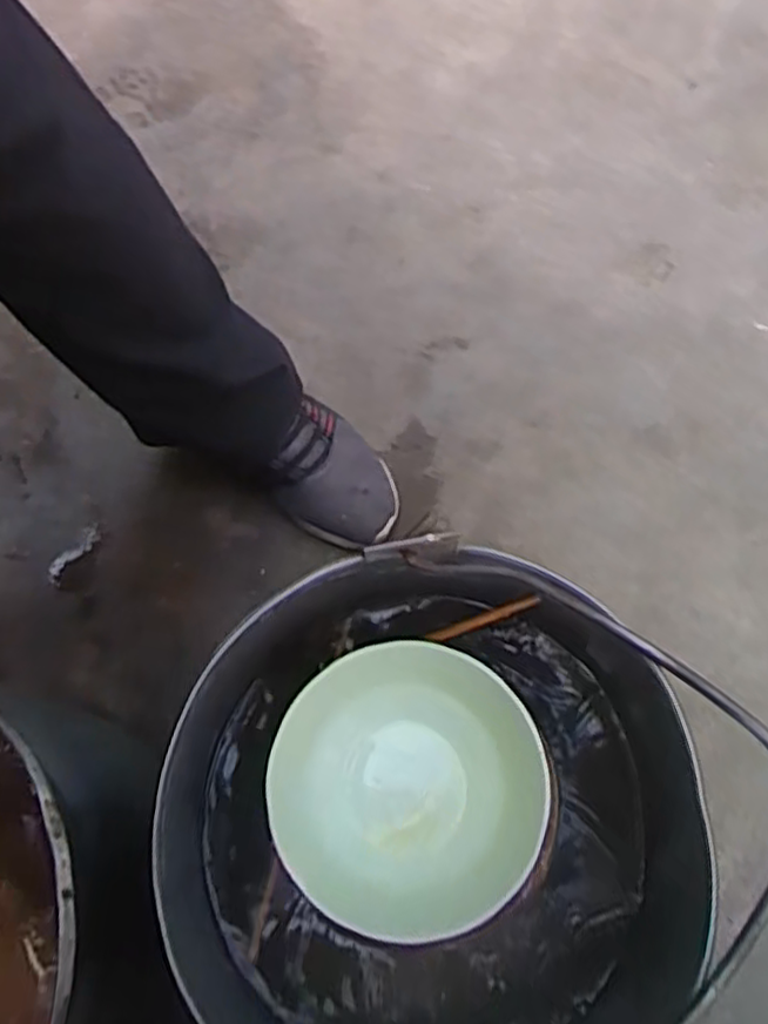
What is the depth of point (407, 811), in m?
0.494
